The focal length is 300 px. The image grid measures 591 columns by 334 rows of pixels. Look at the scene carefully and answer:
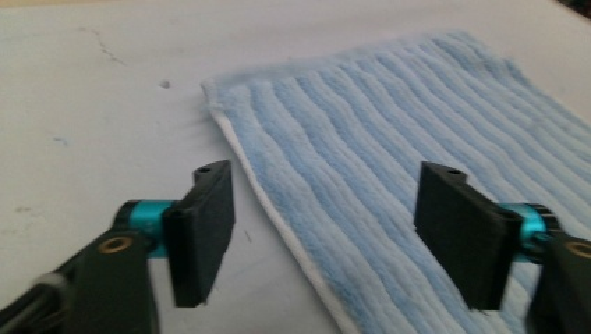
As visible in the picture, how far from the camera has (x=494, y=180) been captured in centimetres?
18.1

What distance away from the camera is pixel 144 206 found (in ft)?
0.25

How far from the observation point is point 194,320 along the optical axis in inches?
4.21

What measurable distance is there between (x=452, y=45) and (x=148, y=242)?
0.30 metres

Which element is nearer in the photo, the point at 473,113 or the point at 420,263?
the point at 420,263

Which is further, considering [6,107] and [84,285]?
[6,107]

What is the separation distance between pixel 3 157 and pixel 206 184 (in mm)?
110

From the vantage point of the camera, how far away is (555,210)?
0.18 meters

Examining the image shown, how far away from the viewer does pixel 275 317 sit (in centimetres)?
11.3

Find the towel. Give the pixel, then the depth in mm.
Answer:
[389,125], 190 mm

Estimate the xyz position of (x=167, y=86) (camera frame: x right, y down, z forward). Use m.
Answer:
(-0.072, -0.045, 0.171)

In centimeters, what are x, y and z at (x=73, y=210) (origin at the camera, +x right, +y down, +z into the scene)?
(-8.9, 1.8, 12.1)

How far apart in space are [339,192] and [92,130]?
124 millimetres

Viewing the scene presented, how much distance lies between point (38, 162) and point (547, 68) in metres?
0.40

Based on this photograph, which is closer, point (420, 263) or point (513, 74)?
point (420, 263)

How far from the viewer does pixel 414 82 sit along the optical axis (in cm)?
22.5

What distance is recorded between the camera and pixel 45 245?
0.11 m

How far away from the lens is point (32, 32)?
0.571 feet
